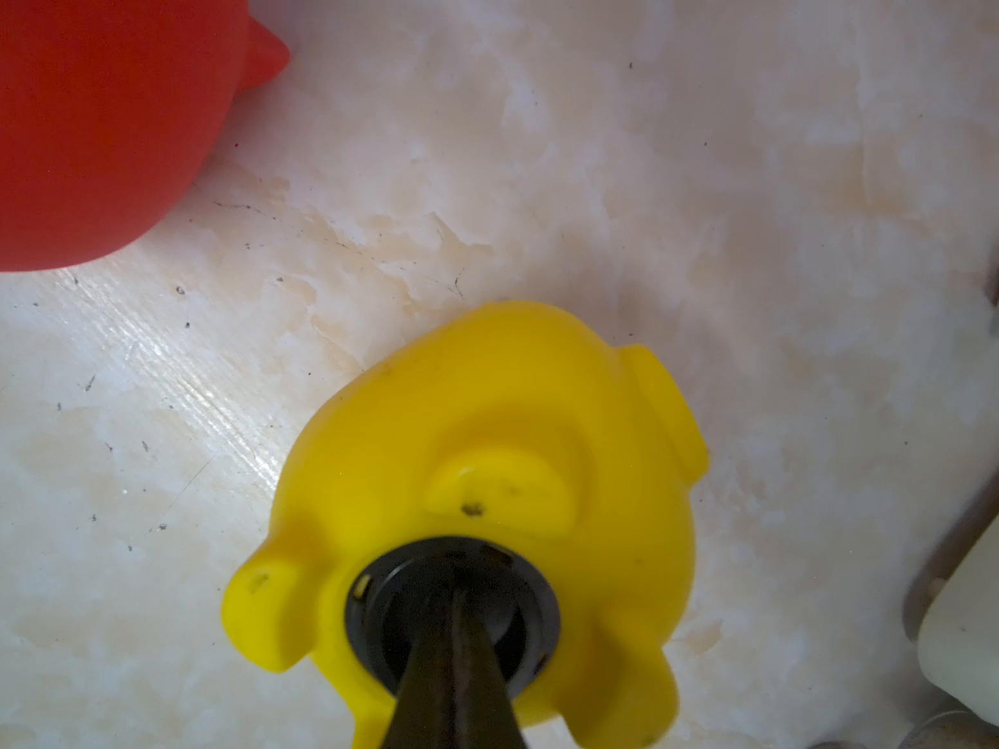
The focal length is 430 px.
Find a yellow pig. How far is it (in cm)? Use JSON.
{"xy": [486, 414], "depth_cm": 8.5}
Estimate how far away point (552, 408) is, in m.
0.086
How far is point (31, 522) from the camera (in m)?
0.171
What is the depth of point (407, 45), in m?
0.157
